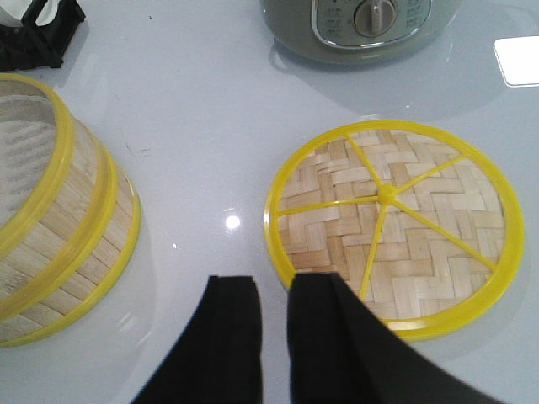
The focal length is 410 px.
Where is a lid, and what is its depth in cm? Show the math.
Pixel: (392, 225)
Endpoints: (279, 170), (514, 275)
Size in pixels = √((514 - 279)² + (275 - 170)²) = 257 px
Actual size ≈ 22.0 cm
Depth = focal length · actual size / size in pixels = 410 · 22.0 / 257 = 35.1 cm
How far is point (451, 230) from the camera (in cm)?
34.2
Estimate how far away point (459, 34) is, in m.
0.514
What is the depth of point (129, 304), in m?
0.384
